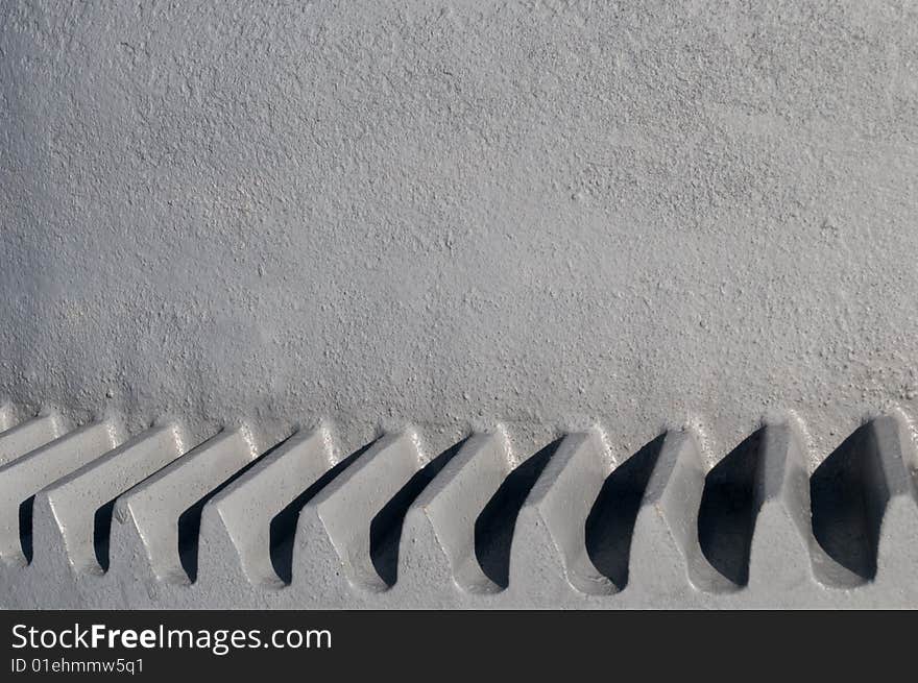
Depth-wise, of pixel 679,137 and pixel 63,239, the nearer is pixel 679,137.
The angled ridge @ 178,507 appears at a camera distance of 1.047 m.
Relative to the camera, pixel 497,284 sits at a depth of 1.049 m.
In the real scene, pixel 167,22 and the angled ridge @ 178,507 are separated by 0.370 m, point to point.
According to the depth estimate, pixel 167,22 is 1.113 m from the camera.
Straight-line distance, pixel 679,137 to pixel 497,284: 0.167 m.
